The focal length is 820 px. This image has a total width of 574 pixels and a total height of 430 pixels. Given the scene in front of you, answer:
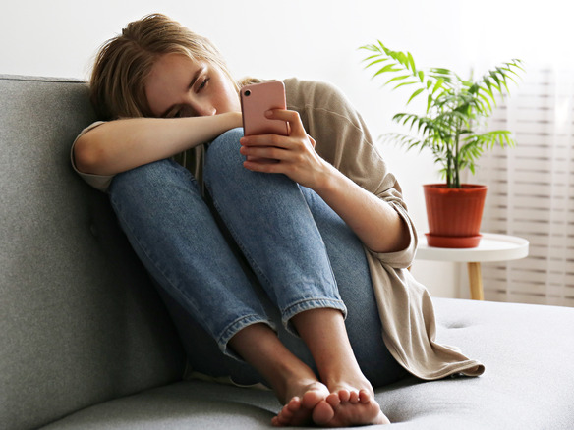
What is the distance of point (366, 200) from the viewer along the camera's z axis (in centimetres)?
120

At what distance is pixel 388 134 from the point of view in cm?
252

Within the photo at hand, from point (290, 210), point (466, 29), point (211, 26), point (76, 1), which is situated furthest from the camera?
point (466, 29)

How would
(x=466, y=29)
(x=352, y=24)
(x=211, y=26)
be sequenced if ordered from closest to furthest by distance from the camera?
(x=211, y=26), (x=352, y=24), (x=466, y=29)

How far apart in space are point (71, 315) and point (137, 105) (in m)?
0.36

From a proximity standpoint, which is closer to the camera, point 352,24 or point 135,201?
point 135,201

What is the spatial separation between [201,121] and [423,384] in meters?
0.51

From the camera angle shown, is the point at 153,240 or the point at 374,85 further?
the point at 374,85

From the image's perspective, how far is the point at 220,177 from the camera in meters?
1.14

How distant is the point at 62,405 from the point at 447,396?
531 millimetres

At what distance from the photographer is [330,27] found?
2.40 meters

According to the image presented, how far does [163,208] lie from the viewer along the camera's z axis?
111 cm

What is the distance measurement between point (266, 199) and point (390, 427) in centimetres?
33

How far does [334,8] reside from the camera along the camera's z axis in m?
2.42

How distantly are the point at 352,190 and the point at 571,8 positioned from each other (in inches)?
77.5

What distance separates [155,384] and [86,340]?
0.16m

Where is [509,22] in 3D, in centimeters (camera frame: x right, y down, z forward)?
(79, -69, 293)

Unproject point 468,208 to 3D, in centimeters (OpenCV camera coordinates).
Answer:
(52, -2, 237)

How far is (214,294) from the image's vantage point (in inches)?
42.6

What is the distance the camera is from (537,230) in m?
2.95

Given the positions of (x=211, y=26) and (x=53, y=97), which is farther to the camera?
(x=211, y=26)

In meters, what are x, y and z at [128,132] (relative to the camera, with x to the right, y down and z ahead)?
(-0.23, -0.12, 1.17)

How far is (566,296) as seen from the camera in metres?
2.93
